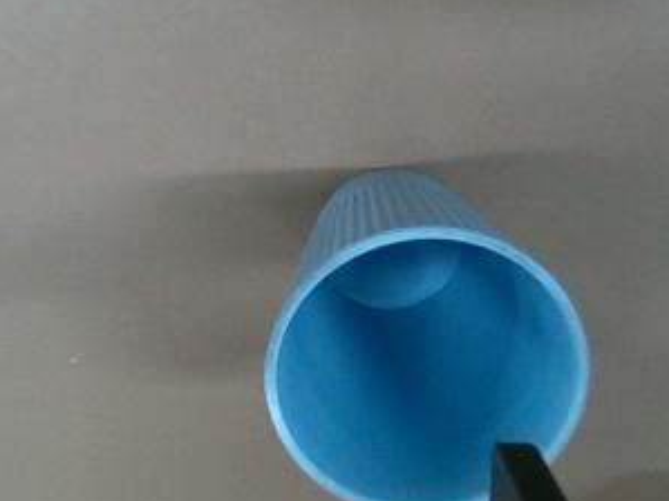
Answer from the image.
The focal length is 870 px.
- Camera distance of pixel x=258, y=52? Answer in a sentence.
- The distance from the camera to pixel x=258, y=52 is 30.0cm.
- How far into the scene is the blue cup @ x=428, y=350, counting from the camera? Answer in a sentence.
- The z-distance from the camera to the blue cup @ x=428, y=350 is 30.2cm.
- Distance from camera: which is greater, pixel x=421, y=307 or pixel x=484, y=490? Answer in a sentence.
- Seen from the camera, of pixel x=421, y=307 and pixel x=484, y=490 the further one is pixel x=421, y=307.
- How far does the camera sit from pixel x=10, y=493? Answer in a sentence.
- From where the picture was taken, pixel x=10, y=493 is about 35.5cm away.
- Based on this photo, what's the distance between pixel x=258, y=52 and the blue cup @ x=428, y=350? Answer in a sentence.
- Measured point to point, pixel x=258, y=52 and the blue cup @ x=428, y=350 are 11.9cm apart.
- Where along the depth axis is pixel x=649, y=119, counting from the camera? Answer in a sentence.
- Pixel x=649, y=119 appears at a camera distance of 31.8cm.
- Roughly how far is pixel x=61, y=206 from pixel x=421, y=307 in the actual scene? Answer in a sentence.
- A string stretched from pixel x=61, y=206 to pixel x=421, y=307 would measure 13.8cm.
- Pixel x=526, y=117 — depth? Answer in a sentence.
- Relative to the camera, pixel x=526, y=117 sits at a depth of 31.5cm.
